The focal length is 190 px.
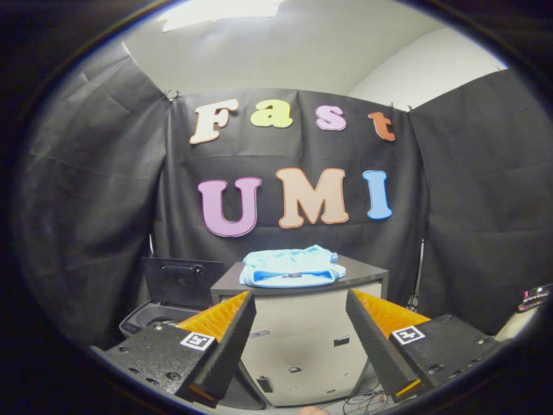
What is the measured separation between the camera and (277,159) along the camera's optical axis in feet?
2.81

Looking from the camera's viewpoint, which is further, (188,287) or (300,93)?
(300,93)

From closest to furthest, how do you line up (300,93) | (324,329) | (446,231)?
(324,329) → (446,231) → (300,93)

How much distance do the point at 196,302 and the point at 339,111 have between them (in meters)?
1.27

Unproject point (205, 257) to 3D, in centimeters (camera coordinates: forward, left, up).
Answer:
(84.8, 35.2, -27.5)

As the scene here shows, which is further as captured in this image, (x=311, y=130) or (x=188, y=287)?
(x=311, y=130)

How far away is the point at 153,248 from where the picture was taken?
0.78 metres

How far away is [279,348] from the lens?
31.1 centimetres

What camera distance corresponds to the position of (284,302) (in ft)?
1.05

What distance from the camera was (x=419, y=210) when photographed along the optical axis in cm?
86.5

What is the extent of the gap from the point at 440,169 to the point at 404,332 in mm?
1171

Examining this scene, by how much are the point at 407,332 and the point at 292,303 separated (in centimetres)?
30.3

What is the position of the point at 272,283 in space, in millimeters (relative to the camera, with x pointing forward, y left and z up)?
(322, 11, -161)

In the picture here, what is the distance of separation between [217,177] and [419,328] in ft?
2.97

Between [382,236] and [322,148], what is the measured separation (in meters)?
0.59

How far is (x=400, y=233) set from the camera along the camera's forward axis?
82.7 cm

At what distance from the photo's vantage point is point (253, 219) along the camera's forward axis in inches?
33.02

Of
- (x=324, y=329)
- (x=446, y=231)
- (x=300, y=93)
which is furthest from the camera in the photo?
(x=300, y=93)

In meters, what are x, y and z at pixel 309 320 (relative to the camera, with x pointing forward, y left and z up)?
(0.321, -0.060, -0.268)

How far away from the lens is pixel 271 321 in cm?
31.6

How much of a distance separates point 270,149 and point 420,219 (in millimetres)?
950

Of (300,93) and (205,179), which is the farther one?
(300,93)

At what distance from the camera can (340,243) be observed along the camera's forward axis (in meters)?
0.83
